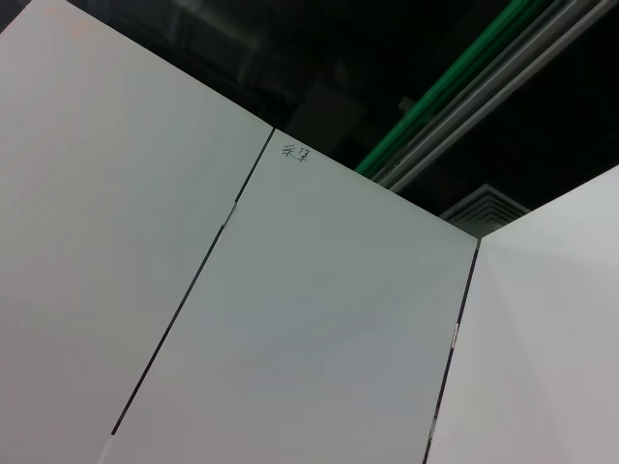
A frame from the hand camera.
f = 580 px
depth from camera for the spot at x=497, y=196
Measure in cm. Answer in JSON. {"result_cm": 281.1}
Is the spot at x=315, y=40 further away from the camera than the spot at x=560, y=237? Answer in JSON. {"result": true}
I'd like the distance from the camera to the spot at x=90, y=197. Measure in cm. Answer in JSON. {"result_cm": 79.6}
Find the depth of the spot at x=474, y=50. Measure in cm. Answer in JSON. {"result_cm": 208.6}
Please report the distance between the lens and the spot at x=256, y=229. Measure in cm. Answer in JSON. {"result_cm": 86.9}
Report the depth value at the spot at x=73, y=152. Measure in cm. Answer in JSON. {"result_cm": 81.2}
